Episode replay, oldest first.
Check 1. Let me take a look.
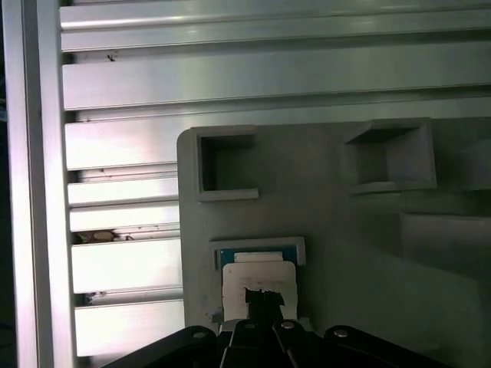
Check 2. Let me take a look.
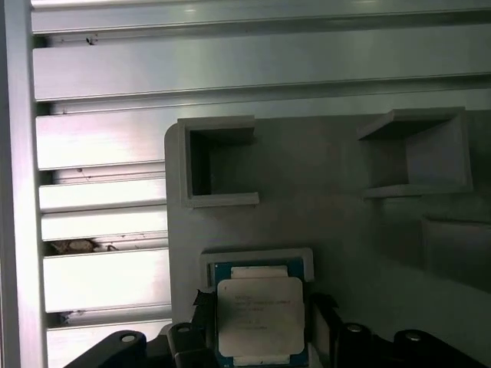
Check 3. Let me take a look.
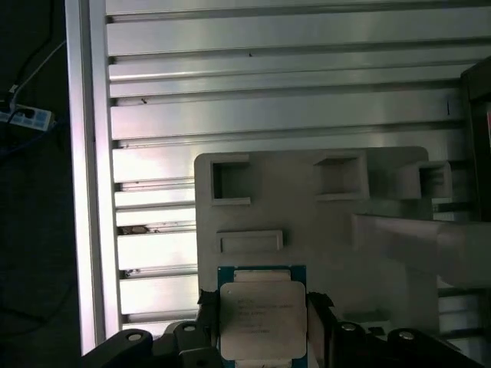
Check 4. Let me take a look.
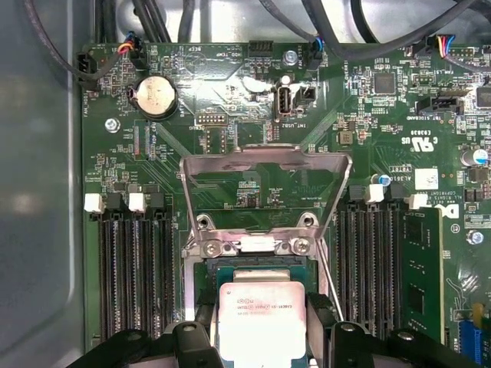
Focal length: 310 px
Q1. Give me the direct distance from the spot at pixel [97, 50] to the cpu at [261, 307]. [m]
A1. 0.159 m

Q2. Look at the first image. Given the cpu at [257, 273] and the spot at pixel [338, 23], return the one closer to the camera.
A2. The cpu at [257, 273] is the nearer one.

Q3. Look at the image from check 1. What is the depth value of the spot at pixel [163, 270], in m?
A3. That's 0.196 m.

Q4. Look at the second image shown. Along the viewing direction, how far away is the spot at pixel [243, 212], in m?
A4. About 0.167 m from the camera.

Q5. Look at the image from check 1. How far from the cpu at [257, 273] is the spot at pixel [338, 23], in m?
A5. Roughly 0.175 m in a straight line.

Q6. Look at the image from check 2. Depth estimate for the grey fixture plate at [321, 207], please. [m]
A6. I'd estimate 0.168 m.

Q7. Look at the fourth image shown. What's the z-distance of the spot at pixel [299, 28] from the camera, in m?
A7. 0.128 m or so.

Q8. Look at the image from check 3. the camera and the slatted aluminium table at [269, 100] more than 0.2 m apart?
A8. Yes.

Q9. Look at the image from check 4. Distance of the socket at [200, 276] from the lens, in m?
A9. It's roughly 0.161 m from the lens.

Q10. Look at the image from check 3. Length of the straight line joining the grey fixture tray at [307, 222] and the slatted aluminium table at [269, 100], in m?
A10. Somewhere around 0.119 m.

